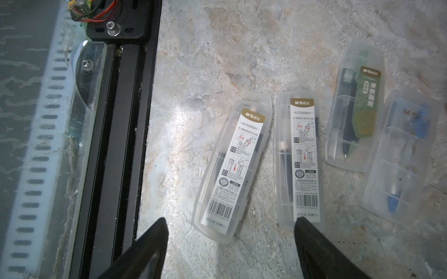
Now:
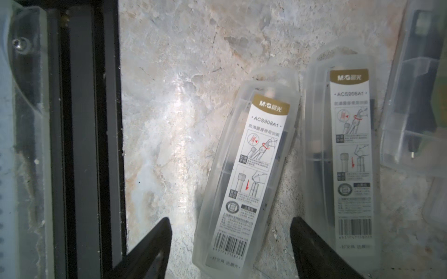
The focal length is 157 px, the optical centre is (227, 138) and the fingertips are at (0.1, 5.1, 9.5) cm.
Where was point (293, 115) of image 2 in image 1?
[267, 123]
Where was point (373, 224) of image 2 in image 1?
[318, 198]
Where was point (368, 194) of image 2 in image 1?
[315, 177]
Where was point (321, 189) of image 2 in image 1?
[284, 173]
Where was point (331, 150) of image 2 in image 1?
[291, 147]
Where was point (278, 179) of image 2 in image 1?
[256, 166]
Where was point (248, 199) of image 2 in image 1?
[235, 177]
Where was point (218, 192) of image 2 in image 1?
[214, 172]
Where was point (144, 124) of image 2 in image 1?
[165, 124]
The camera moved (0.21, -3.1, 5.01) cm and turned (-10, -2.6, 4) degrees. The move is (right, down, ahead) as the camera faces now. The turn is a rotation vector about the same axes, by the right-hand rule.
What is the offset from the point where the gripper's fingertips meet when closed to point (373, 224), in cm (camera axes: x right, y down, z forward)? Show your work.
In image 1: (318, 198)
Lens distortion: small
With the camera's turn undone = (318, 198) rotated by (10, 2.6, -4) degrees = (326, 163)
Parallax in y = 163 − 224 = -61 px
Pixels from centre = 163 − 138 = 25 px
Depth = (focal length × move down − pixels from centre × move ahead) / parallax = (157 × (-3.1) − 25 × 5.01) / (-61) = (-486.7 − 125.25) / (-61) = -611.95 / (-61) = 10.0 cm
Right of the camera ≈ 9.3 cm
Down from the camera ≈ 5.1 cm
Offset = (right, down, depth) − fingertips = (9.3, 5.1, 10.0) − (0.1, 5.1, 9.5) = (9.2, 0.0, 0.5) cm
Is that point where the fingertips would close? no
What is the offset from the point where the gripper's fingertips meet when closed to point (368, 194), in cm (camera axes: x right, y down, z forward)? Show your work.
In image 1: (315, 177)
Lens distortion: small
With the camera's turn undone = (315, 177) rotated by (10, 2.6, -4) degrees = (324, 143)
Parallax in y = 143 − 194 = -51 px
Pixels from centre = 143 − 138 = 5 px
Depth = (focal length × move down − pixels from centre × move ahead) / parallax = (157 × (-3.1) − 5 × 5.01) / (-51) = (-486.7 − 25.05) / (-51) = -511.75 / (-51) = 10.0 cm
Right of the camera ≈ 9.0 cm
Down from the camera ≈ 3.3 cm
Offset = (right, down, depth) − fingertips = (9.0, 3.3, 10.0) − (0.1, 5.1, 9.5) = (8.9, -1.8, 0.5) cm
Is that point where the fingertips would close? no
